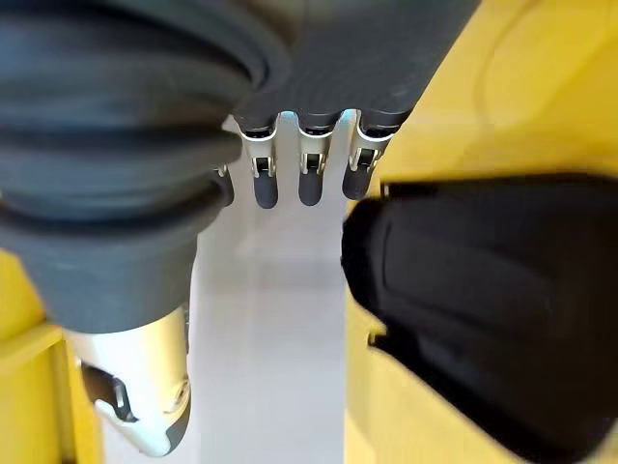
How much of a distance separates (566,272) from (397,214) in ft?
0.41

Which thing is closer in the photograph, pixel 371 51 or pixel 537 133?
pixel 371 51

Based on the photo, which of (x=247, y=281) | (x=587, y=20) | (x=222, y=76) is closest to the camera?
(x=222, y=76)

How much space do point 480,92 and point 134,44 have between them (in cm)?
23.0

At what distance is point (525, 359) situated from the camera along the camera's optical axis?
17.7 cm

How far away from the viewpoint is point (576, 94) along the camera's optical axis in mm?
163

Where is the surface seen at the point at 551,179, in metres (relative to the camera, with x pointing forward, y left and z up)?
(0.169, -0.142, 0.037)

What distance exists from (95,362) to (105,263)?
1.34 inches

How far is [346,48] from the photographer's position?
6.9 cm

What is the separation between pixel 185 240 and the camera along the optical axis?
67mm

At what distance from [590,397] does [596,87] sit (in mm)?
156

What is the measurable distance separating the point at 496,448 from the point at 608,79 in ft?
0.68

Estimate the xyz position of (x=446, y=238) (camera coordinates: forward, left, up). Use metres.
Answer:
(0.225, -0.112, 0.006)

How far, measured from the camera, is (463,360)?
0.21 m

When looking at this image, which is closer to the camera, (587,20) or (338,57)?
(338,57)

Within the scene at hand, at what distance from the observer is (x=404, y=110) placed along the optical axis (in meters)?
0.10

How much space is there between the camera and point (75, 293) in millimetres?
65

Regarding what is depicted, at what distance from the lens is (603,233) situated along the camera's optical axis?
0.482 ft

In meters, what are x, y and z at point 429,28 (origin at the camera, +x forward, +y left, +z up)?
(0.064, -0.028, 0.046)

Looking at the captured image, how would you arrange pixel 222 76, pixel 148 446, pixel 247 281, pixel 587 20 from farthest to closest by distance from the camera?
pixel 247 281, pixel 587 20, pixel 148 446, pixel 222 76

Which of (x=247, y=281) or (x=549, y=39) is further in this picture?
(x=247, y=281)

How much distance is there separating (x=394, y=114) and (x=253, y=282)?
58.0 centimetres

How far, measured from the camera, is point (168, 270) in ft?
0.23
